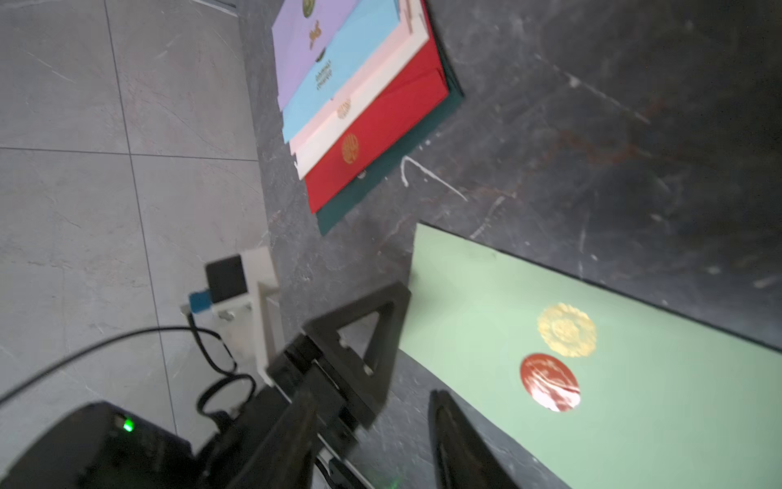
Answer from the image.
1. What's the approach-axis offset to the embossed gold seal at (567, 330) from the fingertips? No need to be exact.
5 cm
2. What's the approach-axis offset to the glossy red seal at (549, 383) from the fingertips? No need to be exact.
5 cm
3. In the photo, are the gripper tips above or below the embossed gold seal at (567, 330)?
below
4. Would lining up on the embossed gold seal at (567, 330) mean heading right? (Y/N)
Y
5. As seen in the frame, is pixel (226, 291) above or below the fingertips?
above
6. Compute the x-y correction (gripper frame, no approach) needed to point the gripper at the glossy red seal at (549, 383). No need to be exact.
10 cm to the right, 5 cm down
